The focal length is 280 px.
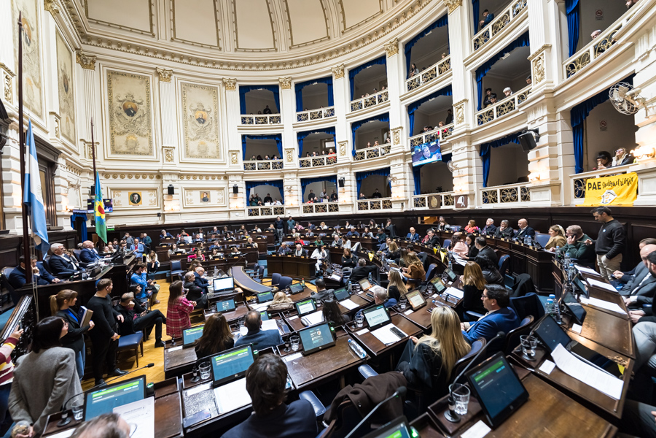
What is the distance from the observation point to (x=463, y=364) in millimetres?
2434

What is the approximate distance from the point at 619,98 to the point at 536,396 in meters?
6.30

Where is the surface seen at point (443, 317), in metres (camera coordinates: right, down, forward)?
(1.01, 0.86, 2.49)

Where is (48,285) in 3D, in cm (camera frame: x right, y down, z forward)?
(-462, 110, 469)

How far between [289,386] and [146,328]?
15.0 ft

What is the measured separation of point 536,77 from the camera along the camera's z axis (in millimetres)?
8109

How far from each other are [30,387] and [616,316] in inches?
215

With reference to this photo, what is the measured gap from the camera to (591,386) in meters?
1.95

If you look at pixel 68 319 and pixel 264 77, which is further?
pixel 264 77

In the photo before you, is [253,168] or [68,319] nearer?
[68,319]

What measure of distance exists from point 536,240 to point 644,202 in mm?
2236

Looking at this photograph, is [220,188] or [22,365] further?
[220,188]

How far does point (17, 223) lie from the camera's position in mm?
7113

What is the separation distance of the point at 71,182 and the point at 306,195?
46.6 feet

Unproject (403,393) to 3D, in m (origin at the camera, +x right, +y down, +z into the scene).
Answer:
(0.54, 1.25, 2.05)

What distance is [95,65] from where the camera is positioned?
15102mm

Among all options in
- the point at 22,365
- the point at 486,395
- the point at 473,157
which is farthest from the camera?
the point at 473,157

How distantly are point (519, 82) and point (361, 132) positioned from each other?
947cm

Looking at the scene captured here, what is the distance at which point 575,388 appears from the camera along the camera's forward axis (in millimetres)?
1944

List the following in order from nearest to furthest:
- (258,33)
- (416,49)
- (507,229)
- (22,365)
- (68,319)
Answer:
(22,365)
(68,319)
(507,229)
(416,49)
(258,33)

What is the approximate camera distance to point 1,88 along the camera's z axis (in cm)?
688

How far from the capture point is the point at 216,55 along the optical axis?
18078mm

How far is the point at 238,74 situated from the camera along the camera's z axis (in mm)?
18656
